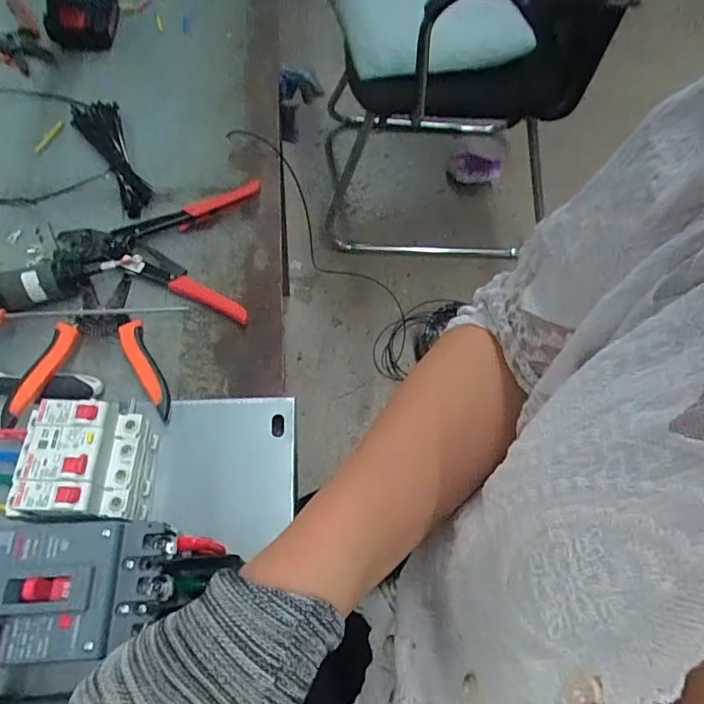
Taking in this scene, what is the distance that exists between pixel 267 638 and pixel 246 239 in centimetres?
40.2

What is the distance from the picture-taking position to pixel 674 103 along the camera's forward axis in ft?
0.66

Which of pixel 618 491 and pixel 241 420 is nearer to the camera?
pixel 618 491

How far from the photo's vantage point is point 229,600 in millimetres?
194

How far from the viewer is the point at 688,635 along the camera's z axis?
0.15 meters

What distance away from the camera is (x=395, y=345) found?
1.20 metres

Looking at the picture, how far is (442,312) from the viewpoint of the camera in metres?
1.27

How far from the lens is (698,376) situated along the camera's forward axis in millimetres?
163

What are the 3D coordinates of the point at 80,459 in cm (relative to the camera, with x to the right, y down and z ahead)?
(-17.4, 6.9, 32.6)

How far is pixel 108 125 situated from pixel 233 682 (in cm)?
60.1

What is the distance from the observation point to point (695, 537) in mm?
152

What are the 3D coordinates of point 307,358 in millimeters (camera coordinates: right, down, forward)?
(-109, 15, 1252)

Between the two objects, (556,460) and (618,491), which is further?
(556,460)

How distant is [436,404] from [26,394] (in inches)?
13.06

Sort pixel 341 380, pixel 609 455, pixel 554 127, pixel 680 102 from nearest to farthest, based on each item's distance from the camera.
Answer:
pixel 609 455, pixel 680 102, pixel 554 127, pixel 341 380

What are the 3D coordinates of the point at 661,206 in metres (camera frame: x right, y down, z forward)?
(0.122, -0.057, 0.200)

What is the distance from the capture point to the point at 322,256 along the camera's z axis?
4.878 ft

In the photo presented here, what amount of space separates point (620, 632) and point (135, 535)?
27.4 centimetres

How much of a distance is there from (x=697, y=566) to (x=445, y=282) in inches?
53.51

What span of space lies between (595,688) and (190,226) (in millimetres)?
494

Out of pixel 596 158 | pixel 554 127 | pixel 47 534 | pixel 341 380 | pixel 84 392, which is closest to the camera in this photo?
pixel 47 534

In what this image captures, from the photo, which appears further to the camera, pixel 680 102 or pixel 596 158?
pixel 596 158

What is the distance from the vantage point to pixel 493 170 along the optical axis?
164.6 cm
